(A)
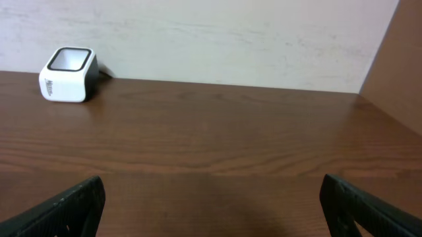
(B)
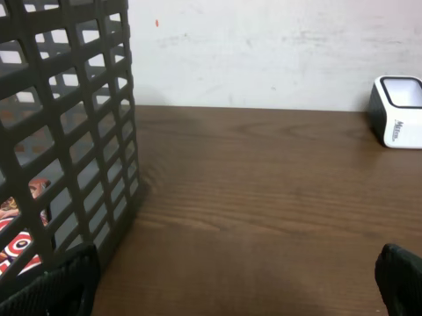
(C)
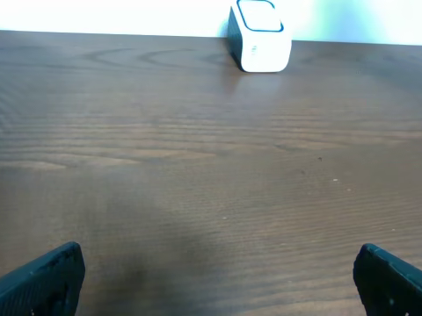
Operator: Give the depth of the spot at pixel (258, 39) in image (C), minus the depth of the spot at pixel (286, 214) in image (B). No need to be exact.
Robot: 5 in
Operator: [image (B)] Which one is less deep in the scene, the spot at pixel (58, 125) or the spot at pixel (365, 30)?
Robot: the spot at pixel (58, 125)
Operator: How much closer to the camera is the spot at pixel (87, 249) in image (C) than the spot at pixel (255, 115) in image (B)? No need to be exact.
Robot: 13 in
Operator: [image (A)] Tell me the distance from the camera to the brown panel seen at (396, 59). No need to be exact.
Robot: roughly 21 in
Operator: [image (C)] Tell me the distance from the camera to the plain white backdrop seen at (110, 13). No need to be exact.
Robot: roughly 21 in
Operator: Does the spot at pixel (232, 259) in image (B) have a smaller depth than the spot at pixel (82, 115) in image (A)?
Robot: yes
